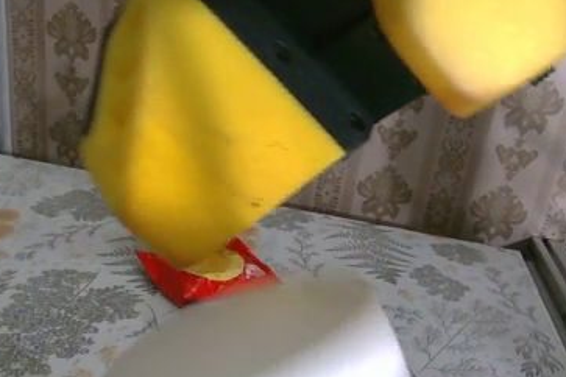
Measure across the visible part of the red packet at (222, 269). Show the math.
Physical span ≈ 10.4 cm
Edge pixels: (152, 279), (266, 264)
Span in pixels = √((266 - 152)² + (279 - 264)²) = 115 px
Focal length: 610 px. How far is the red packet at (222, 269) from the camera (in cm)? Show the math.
Distance from the camera = focal length · physical span / span in pixels = 610 · 10.4 / 115 = 55.2 cm
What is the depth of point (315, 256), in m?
0.619
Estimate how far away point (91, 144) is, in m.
0.114
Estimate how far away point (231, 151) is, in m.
0.114
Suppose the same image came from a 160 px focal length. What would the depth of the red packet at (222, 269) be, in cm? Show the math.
Distance from the camera = focal length · physical span / span in pixels = 160 · 10.4 / 115 = 14.5 cm
